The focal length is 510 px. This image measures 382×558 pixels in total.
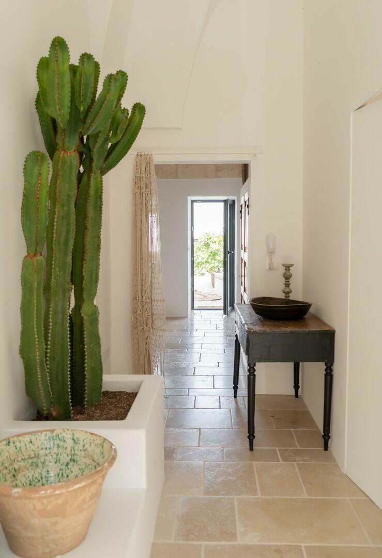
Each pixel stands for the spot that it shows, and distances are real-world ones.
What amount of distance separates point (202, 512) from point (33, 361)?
1.15 metres

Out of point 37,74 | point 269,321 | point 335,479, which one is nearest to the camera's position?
point 37,74

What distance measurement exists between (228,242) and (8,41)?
670 centimetres

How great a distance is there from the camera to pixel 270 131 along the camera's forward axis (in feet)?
14.0

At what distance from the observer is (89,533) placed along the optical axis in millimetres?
1712

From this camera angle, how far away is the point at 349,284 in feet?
9.40

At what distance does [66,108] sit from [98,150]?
1.02ft

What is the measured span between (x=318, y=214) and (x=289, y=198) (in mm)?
664

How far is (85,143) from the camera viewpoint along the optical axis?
253cm

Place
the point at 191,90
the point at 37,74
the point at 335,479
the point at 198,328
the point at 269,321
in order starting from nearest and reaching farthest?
1. the point at 37,74
2. the point at 335,479
3. the point at 269,321
4. the point at 191,90
5. the point at 198,328

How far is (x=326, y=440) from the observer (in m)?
3.23

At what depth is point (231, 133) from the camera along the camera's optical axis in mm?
4301

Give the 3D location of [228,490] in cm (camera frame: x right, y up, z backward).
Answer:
(20, -114, -277)

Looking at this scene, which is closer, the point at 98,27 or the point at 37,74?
the point at 37,74

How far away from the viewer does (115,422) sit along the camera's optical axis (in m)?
2.16

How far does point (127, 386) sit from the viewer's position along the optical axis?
282 cm

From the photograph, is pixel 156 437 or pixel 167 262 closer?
pixel 156 437

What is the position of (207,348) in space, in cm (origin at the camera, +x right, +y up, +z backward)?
(19, -84, -620)

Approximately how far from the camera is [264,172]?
429 centimetres

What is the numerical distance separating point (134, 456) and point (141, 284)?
2470 millimetres

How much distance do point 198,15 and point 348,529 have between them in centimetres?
355

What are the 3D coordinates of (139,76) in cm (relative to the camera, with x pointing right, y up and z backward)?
(-42, 166, -419)
